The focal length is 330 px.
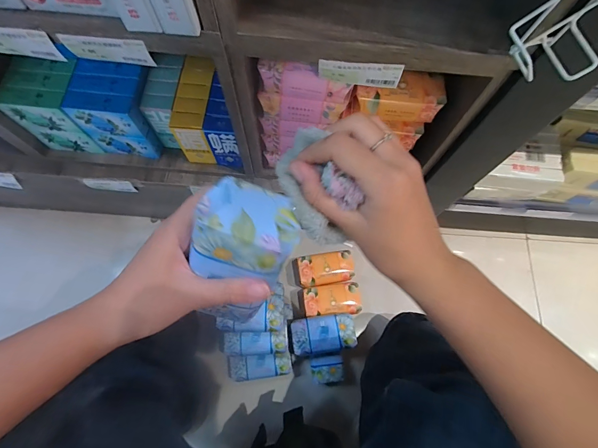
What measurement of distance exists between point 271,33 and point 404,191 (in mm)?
226

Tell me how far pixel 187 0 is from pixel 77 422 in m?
0.354

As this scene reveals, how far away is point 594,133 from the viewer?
60.6 cm

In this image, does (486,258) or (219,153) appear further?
(486,258)

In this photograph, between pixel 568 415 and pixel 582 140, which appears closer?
pixel 568 415

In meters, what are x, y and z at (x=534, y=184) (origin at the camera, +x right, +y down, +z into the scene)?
(0.428, -0.071, 0.592)

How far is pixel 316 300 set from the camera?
2.305 feet

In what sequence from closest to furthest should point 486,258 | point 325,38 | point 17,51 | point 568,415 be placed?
point 568,415
point 325,38
point 17,51
point 486,258

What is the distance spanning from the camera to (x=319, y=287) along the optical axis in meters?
0.713

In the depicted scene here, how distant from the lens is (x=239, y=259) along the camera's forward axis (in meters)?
0.211

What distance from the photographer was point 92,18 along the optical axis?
0.318 meters

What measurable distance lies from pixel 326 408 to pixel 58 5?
75.2 cm

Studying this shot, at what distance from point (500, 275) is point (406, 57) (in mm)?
699

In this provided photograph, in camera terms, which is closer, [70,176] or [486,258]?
[70,176]

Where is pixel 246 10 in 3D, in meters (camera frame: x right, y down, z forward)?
(-0.052, -0.213, 0.325)

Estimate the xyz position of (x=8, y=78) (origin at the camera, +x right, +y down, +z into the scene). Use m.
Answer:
(-0.447, -0.224, 0.502)

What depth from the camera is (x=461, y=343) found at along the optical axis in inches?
8.42

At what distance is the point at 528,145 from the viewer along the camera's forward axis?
583 millimetres

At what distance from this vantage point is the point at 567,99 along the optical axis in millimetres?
354

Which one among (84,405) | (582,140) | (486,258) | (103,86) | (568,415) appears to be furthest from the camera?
(486,258)

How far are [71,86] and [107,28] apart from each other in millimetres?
246

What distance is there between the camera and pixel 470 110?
0.400m

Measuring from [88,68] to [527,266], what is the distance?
1.011m
